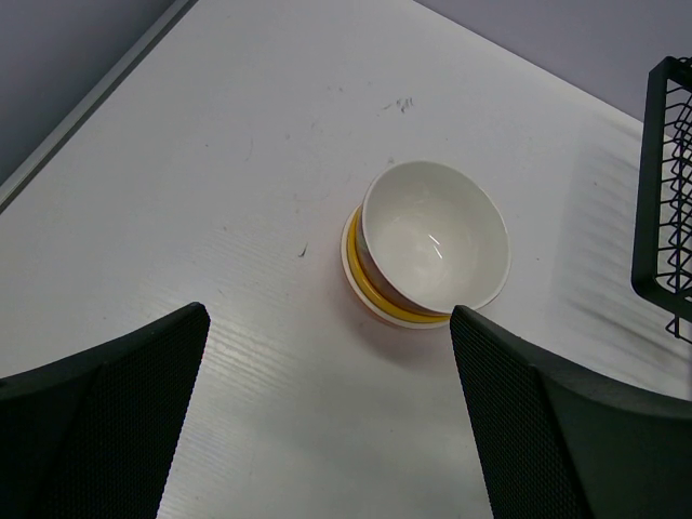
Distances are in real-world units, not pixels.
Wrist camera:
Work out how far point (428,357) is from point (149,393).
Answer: About 286 millimetres, straight-line.
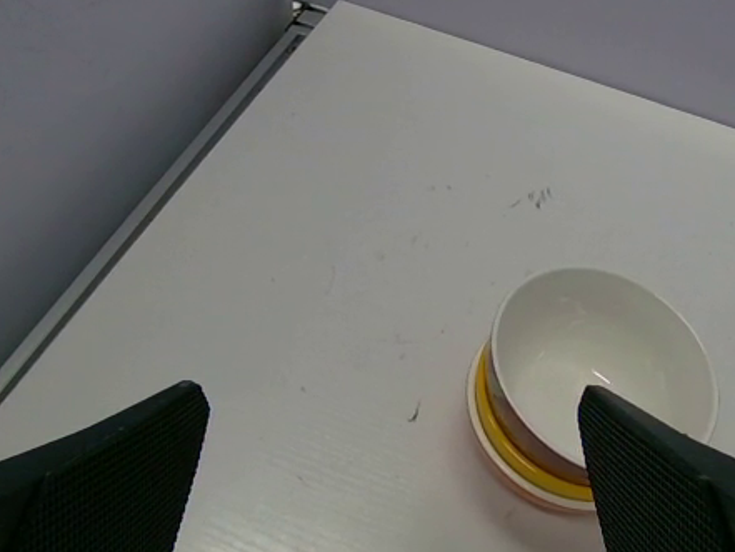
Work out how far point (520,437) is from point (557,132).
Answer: About 342 millimetres, straight-line.
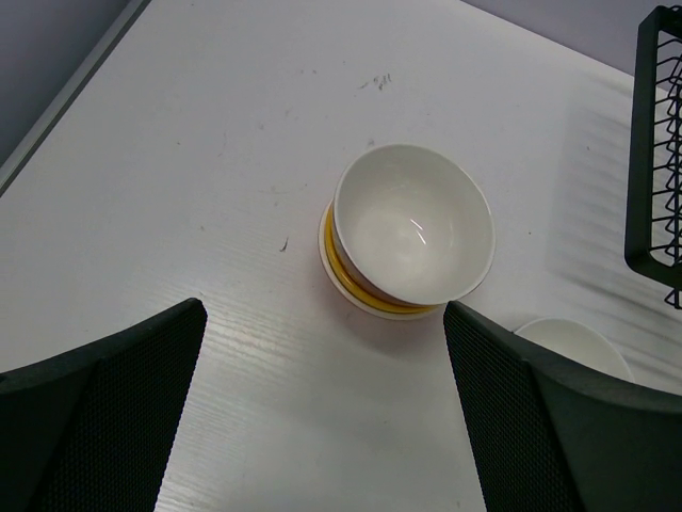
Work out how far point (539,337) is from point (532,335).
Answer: About 9 millimetres, straight-line.
